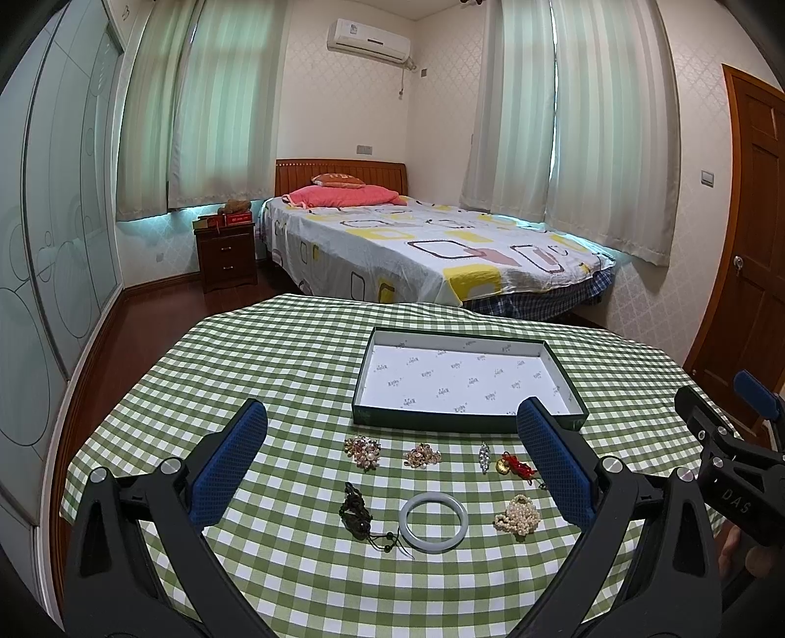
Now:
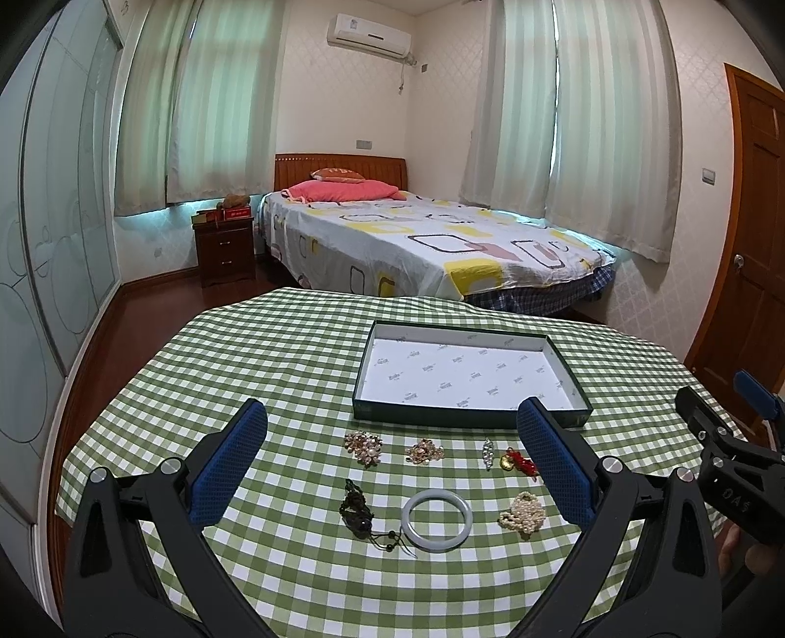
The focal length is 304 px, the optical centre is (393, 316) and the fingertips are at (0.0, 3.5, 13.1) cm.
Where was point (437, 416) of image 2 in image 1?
[435, 421]
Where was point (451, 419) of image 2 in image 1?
[449, 424]
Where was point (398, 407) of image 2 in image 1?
[397, 412]
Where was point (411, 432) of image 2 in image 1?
[409, 436]
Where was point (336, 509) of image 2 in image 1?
[336, 511]
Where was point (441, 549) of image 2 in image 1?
[437, 550]
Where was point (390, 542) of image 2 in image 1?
[388, 543]
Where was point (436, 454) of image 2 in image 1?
[434, 458]
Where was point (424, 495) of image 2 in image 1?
[422, 498]
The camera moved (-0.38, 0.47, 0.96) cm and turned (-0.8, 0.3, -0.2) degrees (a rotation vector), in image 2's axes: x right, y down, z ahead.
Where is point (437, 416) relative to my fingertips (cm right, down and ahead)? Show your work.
Same point in image 1: (435, 421)
Lens distortion: small
Corrected for the turn = (435, 421) rotated by (0.8, -0.3, 0.2) degrees = (433, 416)
Disparity in x = 433 − 437 = -4 px, too small to triangulate
Depth ≈ 35.1 cm
Right of the camera ≈ 5.4 cm
Down from the camera ≈ 12.1 cm
Offset = (right, down, depth) − fingertips = (5.4, 12.1, 35.1) − (0.0, 3.5, 13.1) = (5.4, 8.6, 22.0) cm
Between the fingers? no
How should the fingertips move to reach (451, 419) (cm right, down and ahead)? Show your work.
Same point in image 1: (449, 424)
Lens distortion: small
Corrected for the turn = (449, 424) rotated by (0.8, -0.3, 0.2) degrees = (447, 419)
Disparity in x = 447 − 451 = -4 px, too small to triangulate
Depth ≈ 35.3 cm
Right of the camera ≈ 7.2 cm
Down from the camera ≈ 12.6 cm
Offset = (right, down, depth) − fingertips = (7.2, 12.6, 35.3) − (0.0, 3.5, 13.1) = (7.2, 9.1, 22.2) cm
Between the fingers? no
